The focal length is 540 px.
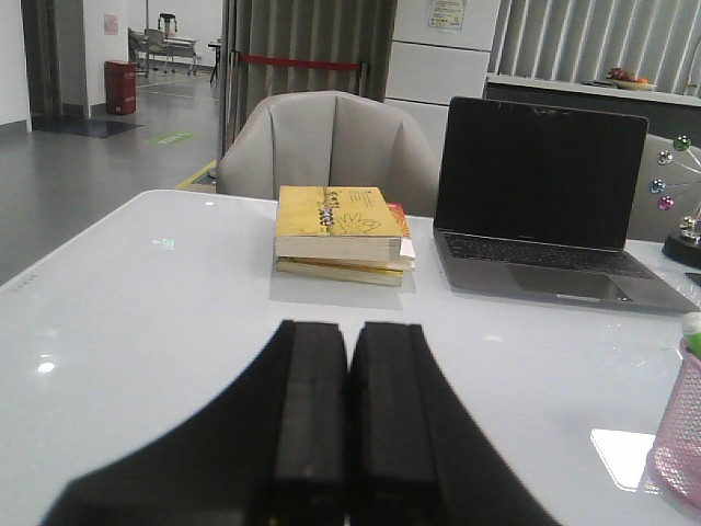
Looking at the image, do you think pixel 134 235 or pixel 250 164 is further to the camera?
pixel 250 164

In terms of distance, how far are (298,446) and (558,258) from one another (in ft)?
2.530

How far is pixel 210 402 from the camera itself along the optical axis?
0.084 metres

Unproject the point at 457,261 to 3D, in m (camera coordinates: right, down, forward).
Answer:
(0.143, 0.031, 0.728)

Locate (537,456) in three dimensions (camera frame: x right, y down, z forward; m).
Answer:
(0.134, 0.157, 0.391)

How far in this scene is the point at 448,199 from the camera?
0.829 meters

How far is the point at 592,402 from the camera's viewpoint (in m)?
0.462

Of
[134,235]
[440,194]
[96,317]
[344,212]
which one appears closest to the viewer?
[96,317]

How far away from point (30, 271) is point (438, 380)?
2.081 ft

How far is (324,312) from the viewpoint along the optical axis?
57.0 centimetres

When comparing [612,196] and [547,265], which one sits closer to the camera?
[547,265]

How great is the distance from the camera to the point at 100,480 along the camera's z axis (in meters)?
0.061

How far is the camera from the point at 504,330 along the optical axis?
571mm

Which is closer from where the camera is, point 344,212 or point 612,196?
point 344,212

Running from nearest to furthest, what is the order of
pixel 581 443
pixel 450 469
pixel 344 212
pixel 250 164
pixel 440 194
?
pixel 450 469 < pixel 581 443 < pixel 344 212 < pixel 440 194 < pixel 250 164

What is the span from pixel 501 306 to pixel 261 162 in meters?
0.674

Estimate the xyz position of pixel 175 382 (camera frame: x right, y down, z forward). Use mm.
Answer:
(-141, 115, 432)

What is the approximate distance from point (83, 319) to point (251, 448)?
50.5 centimetres

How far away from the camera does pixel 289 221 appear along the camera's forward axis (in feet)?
2.131

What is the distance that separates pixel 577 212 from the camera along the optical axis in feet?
2.750

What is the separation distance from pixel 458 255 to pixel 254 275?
0.938 feet

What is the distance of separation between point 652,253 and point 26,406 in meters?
0.876

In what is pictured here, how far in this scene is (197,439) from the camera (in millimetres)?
72
